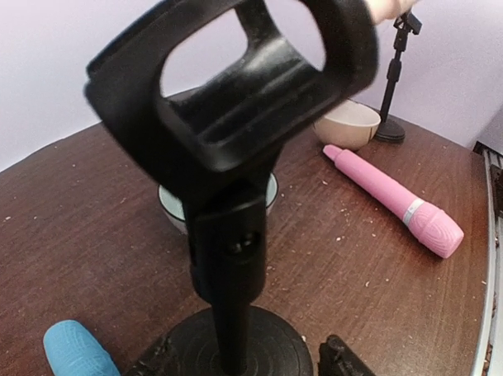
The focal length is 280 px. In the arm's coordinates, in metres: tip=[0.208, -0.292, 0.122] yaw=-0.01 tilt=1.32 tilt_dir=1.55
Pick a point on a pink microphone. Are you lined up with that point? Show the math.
Pink microphone: at (435, 230)
Where the gripper would land if it went straight down: (248, 350)
Error right in the image ≈ 0.200 m
Error up in the image ≈ 0.138 m
Image right, in the arm's axes = (cos(yaw), sin(yaw)) = (cos(-0.01), sin(-0.01)) = (1.000, -0.010)
Image up, in the arm's axes = (-sin(yaw), cos(yaw)) = (0.010, 1.000)
Move = error right * image right + error up * image up = 0.200 * (1.000, -0.010) + 0.138 * (0.010, 1.000) = (0.201, 0.136) m
New position = tip + move = (0.208, -0.292) + (0.201, 0.136) = (0.409, -0.156) m
Distance to move = sqrt(0.201^2 + 0.136^2) = 0.243 m
Lined up (within 0.02 m)? 0.243 >= 0.02, so no
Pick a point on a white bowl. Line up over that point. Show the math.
White bowl: at (349, 125)
Where the gripper would land if it went straight down: (248, 350)
Error right in the image ≈ 0.145 m
Error up in the image ≈ 0.318 m
Image right, in the arm's axes = (cos(yaw), sin(yaw)) = (cos(-0.01), sin(-0.01)) = (1.000, -0.010)
Image up, in the arm's axes = (-sin(yaw), cos(yaw)) = (0.010, 1.000)
Move = error right * image right + error up * image up = 0.145 * (1.000, -0.010) + 0.318 * (0.010, 1.000) = (0.148, 0.317) m
New position = tip + move = (0.208, -0.292) + (0.148, 0.317) = (0.356, 0.025) m
Distance to move = sqrt(0.148^2 + 0.317^2) = 0.350 m
Lined up to begin with (within 0.02 m)? 0.350 >= 0.02, so no
